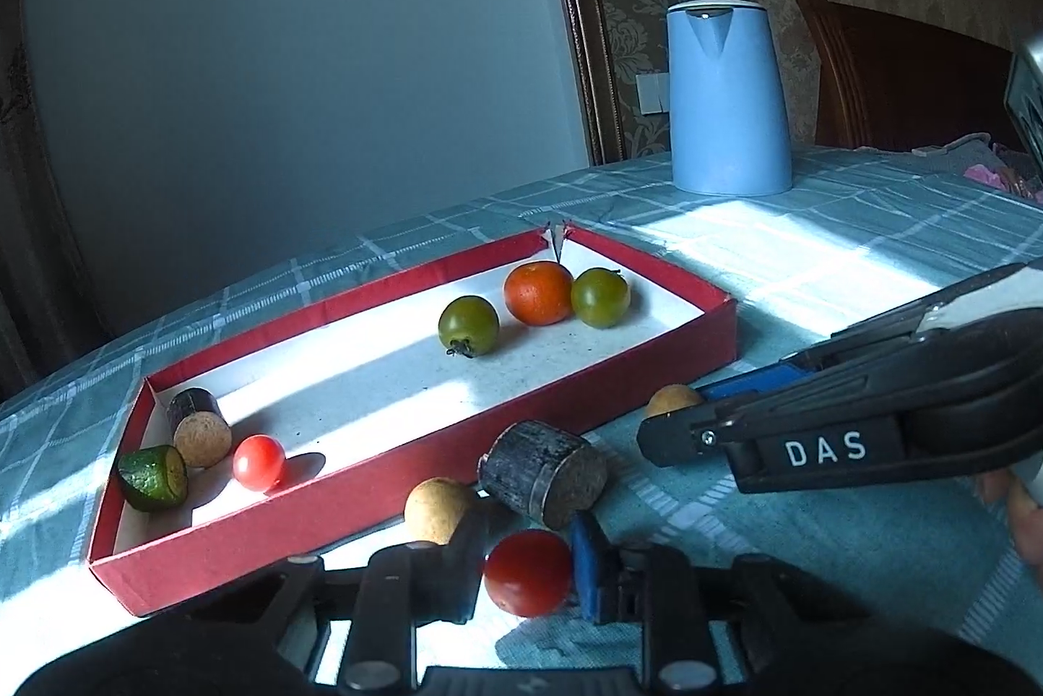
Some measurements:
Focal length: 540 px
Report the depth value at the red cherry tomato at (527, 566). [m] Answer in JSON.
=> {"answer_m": 0.141}
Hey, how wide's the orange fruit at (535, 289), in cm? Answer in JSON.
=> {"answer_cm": 4.0}
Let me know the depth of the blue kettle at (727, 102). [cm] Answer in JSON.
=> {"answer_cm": 50.7}
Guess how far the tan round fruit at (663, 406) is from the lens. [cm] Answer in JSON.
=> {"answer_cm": 20.0}
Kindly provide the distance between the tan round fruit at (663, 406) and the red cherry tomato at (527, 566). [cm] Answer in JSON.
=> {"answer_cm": 8.8}
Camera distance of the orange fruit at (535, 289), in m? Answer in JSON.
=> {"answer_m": 0.316}
